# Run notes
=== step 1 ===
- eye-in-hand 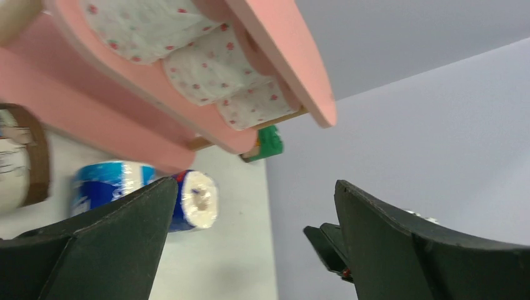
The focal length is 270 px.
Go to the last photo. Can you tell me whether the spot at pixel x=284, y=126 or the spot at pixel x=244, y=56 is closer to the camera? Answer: The spot at pixel x=244, y=56.
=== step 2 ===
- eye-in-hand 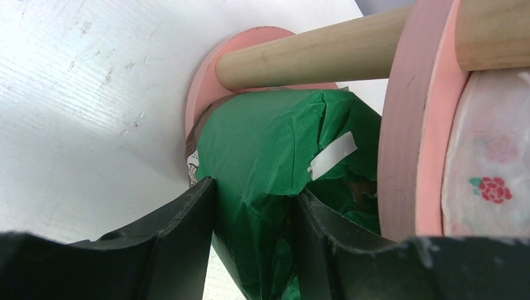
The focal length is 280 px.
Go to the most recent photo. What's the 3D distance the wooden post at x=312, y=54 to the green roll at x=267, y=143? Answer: 7 cm.
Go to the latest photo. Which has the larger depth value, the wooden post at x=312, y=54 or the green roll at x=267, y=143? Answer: The wooden post.
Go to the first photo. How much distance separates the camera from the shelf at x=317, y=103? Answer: 37 cm.
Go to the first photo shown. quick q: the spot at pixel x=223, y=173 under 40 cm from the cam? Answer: No.
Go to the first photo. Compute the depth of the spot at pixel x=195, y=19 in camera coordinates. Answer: 26 cm.
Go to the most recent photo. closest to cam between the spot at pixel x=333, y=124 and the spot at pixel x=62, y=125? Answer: The spot at pixel x=333, y=124.
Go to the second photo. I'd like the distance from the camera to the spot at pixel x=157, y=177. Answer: 23 cm.
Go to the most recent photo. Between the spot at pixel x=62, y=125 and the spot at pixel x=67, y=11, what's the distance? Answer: 8 cm.
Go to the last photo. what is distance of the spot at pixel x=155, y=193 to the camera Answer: 23 cm.
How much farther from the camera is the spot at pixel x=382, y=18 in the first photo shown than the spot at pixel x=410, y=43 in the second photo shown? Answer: 56 cm.
